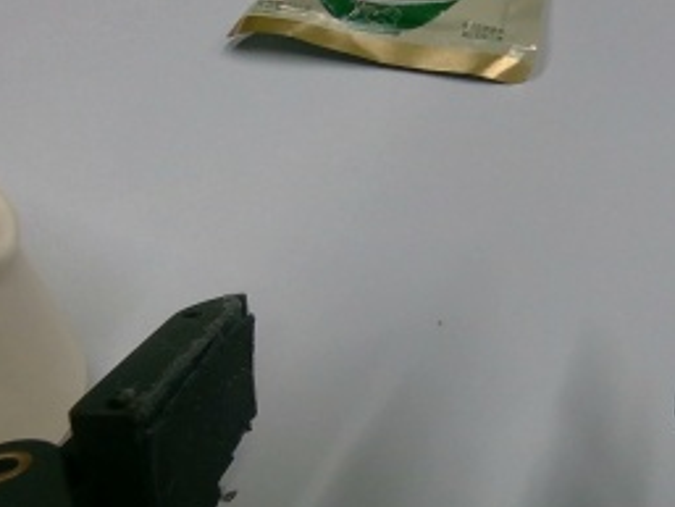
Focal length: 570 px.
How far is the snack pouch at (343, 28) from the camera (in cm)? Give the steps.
Actual size ≈ 12.7 cm
Edges: (232, 28), (539, 28)
Size in pixels = 539 - 232 = 307 px
Distance from the camera = focal length · actual size / size in pixels = 570 · 12.7 / 307 = 23.6 cm
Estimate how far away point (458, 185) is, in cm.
18.5
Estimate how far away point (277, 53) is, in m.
0.238
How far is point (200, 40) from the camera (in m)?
0.246
